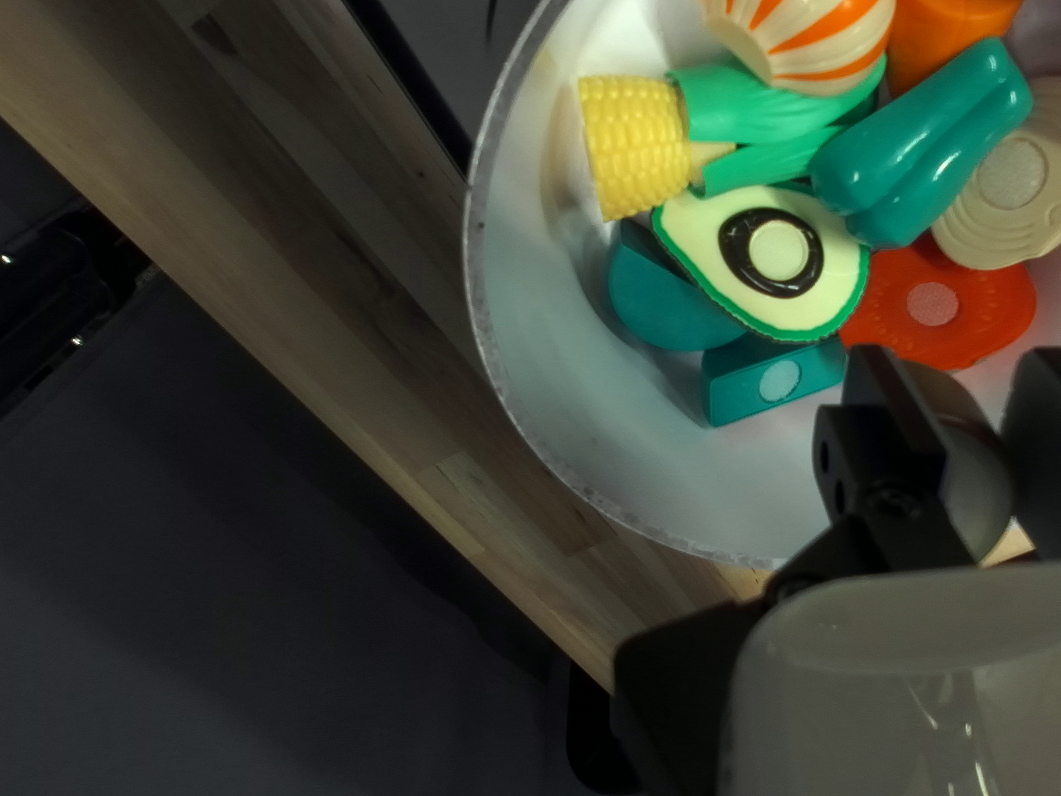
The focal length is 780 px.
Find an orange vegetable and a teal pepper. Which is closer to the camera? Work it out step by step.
Orange vegetable: pixel (944, 310), depth ≈ 23.8 cm
Teal pepper: pixel (894, 166), depth ≈ 19.6 cm
Comparison: 19.6 < 23.8
Answer: teal pepper
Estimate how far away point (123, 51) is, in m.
0.290
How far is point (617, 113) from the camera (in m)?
0.196
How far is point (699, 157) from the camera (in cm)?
20.6
